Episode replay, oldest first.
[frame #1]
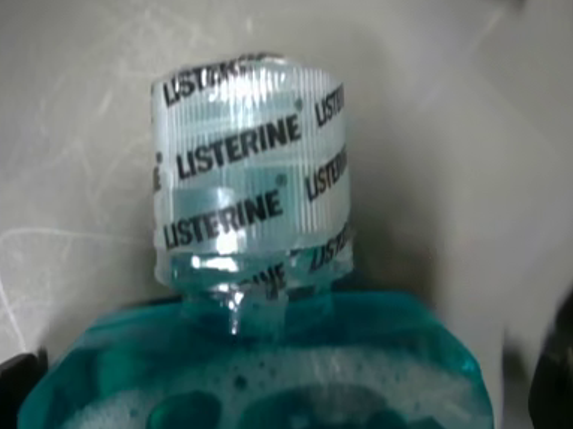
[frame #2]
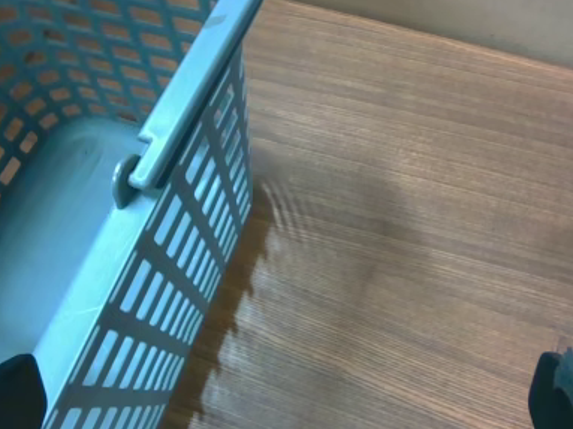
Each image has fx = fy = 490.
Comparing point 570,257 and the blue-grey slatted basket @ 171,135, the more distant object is point 570,257.
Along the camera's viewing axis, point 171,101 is 194mm out.
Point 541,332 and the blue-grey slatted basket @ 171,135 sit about 367mm from each other.
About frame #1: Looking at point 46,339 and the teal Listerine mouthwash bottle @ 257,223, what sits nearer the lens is the teal Listerine mouthwash bottle @ 257,223.
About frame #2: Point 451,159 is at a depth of 479mm.
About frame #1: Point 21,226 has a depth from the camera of 94mm.
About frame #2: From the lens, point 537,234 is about 442mm away.
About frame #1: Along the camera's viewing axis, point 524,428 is 111mm out.
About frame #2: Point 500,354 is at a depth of 405mm.
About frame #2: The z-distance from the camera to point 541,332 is 409mm.
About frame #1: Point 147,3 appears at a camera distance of 93mm.
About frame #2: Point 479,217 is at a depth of 454mm.
